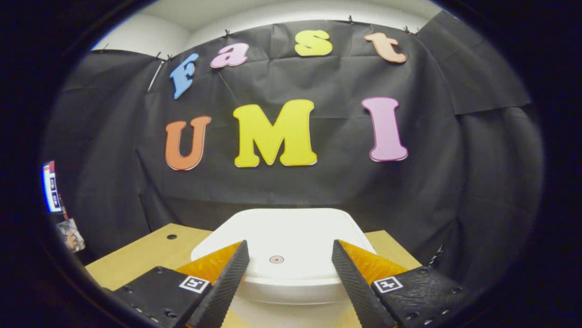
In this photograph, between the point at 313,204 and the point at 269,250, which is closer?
the point at 269,250

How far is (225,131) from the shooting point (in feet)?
2.30

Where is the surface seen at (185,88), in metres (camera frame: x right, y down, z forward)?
(-0.611, -0.507, 0.735)

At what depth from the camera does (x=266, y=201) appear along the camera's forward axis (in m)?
0.68

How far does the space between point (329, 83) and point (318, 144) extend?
316 mm

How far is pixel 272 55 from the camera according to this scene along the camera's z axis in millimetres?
676

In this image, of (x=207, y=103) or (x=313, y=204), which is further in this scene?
(x=207, y=103)

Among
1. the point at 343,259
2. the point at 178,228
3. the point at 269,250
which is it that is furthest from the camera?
the point at 178,228

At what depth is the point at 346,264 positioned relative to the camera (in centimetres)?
10.1

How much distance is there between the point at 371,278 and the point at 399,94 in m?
0.77

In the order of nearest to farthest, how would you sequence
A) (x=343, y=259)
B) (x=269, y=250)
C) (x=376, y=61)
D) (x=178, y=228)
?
(x=343, y=259), (x=269, y=250), (x=376, y=61), (x=178, y=228)

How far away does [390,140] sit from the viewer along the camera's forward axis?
22.42 inches

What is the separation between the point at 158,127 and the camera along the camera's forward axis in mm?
737

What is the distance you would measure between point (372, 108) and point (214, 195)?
2.661ft

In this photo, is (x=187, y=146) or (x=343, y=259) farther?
(x=187, y=146)

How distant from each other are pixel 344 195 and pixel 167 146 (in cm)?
92.8

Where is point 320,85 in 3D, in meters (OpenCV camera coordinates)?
(0.127, -0.387, 0.644)

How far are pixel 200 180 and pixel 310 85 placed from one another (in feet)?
2.28

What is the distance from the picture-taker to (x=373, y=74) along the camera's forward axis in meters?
0.59

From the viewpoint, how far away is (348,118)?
621 millimetres

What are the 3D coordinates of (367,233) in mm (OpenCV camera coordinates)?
(340, 346, 626)

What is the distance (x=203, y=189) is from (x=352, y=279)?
0.78 meters

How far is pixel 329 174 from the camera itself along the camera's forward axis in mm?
639
